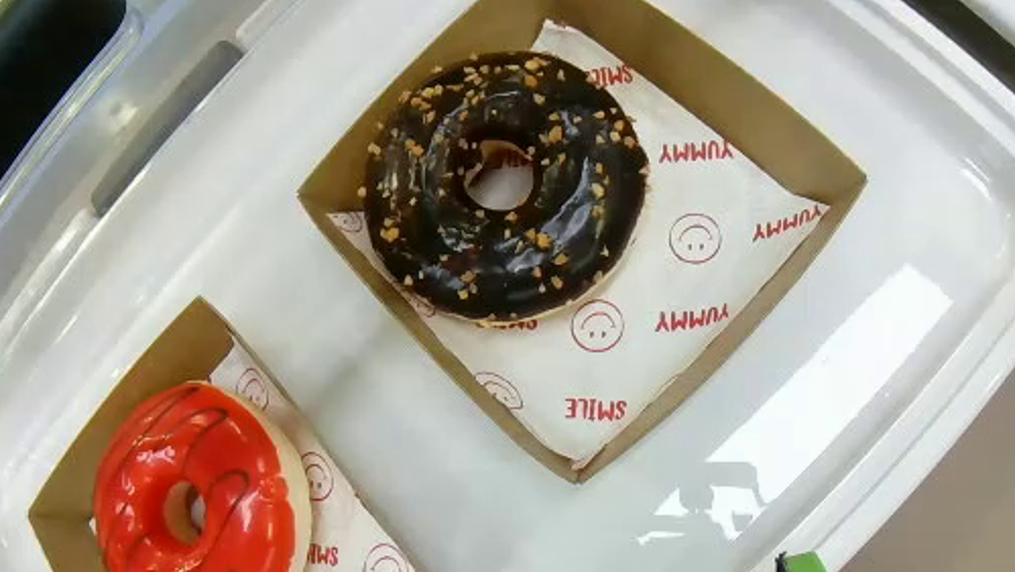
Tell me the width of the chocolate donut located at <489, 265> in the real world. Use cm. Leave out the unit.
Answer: 9.5
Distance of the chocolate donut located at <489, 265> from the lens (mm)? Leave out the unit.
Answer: 235
